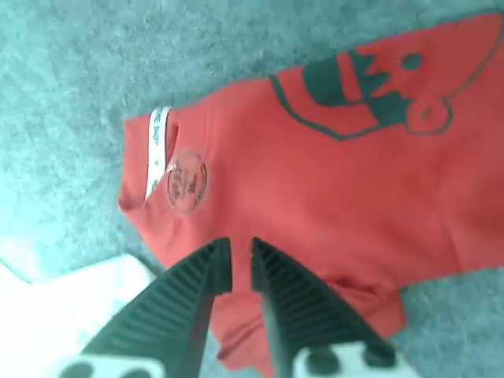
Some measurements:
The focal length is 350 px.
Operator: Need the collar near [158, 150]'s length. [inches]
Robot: 2.1
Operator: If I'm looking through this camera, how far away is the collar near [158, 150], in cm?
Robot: 19.9
